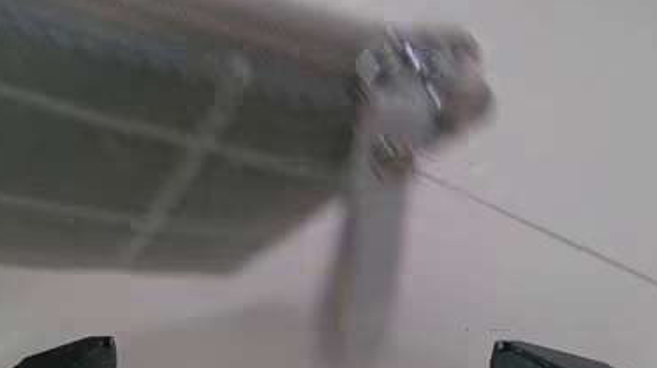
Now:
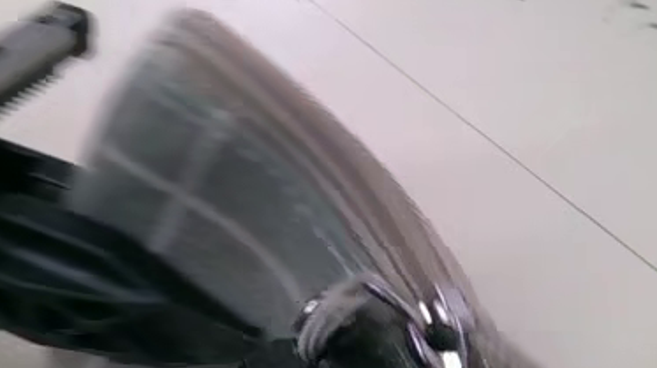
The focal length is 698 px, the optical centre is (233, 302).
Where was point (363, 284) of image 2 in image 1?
moved
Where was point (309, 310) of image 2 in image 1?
moved
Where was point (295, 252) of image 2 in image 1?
moved
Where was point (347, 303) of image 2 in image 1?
moved
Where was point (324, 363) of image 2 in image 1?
on the gripper
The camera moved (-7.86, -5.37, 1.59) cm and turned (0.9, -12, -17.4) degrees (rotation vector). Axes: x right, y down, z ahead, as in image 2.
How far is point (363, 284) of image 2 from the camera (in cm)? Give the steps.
Same point in image 1: it moved, so can't triangulate
Estimated depth ≈ 9.5 cm
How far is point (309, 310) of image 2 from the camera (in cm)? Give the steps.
Same point in image 1: it moved, so can't triangulate
Estimated depth ≈ 9.6 cm
